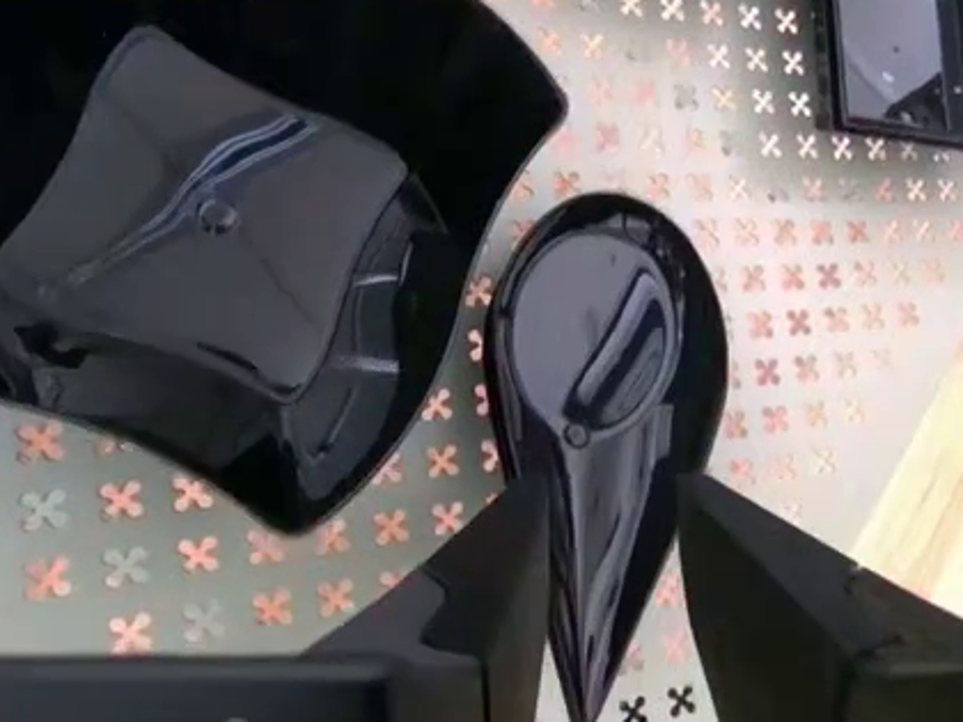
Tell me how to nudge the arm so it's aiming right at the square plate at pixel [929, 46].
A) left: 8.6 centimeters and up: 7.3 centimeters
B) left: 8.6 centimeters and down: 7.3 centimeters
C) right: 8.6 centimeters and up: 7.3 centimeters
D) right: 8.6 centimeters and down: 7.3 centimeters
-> C
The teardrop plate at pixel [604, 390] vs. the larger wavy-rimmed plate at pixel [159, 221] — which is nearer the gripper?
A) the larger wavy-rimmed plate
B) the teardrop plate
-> B
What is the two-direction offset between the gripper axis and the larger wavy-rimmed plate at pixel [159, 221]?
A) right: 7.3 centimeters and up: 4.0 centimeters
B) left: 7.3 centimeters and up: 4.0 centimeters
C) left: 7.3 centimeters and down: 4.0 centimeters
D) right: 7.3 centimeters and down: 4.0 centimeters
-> B
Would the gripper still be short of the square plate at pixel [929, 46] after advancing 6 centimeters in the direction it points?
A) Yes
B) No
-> A
